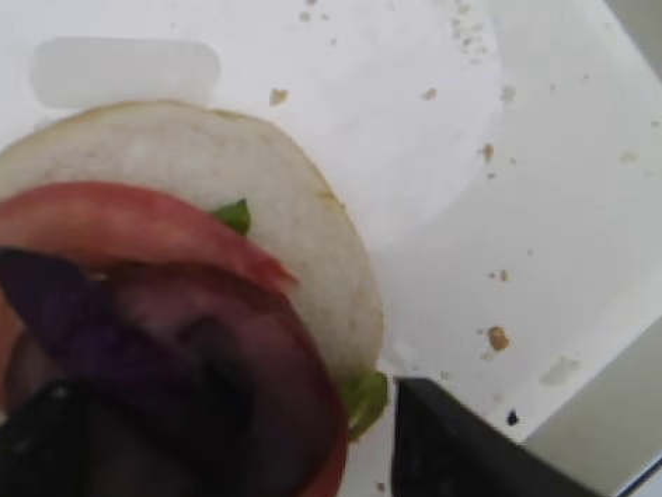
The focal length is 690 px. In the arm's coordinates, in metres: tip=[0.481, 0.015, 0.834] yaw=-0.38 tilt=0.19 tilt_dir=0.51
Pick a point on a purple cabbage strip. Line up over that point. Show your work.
Purple cabbage strip: at (103, 351)
Where the gripper would land: (242, 427)
Error right in the image ≈ -0.024 m
Error up in the image ≈ 0.014 m
Image right, in the arm's axes = (cos(yaw), sin(yaw)) = (cos(-0.38), sin(-0.38)) = (0.929, -0.371)
Image up, in the arm's axes = (-sin(yaw), cos(yaw)) = (0.371, 0.929)
Move = error right · image right + error up · image up = -0.024 · (0.929, -0.371) + 0.014 · (0.371, 0.929) = (-0.017, 0.022) m
Target = tip + move = (0.481, 0.015) + (-0.017, 0.022) = (0.464, 0.037) m
Distance to move = √((-0.017)² + 0.022²) = 0.028 m
Already lined up (within 0.02 m)? 0.028 ≥ 0.02, so no
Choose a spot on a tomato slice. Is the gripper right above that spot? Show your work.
Tomato slice: at (89, 233)
Where the gripper would land: (242, 427)
Error right in the image ≈ -0.027 m
Error up in the image ≈ 0.032 m
Image right, in the arm's axes = (cos(yaw), sin(yaw)) = (cos(-0.38), sin(-0.38)) = (0.929, -0.371)
Image up, in the arm's axes = (-sin(yaw), cos(yaw)) = (0.371, 0.929)
Move = error right · image right + error up · image up = -0.027 · (0.929, -0.371) + 0.032 · (0.371, 0.929) = (-0.013, 0.040) m
Target = tip + move = (0.481, 0.015) + (-0.013, 0.040) = (0.468, 0.055) m
Distance to move = √((-0.013)² + 0.040²) = 0.042 m
Lined up (within 0.02 m)? 0.042 ≥ 0.02, so no
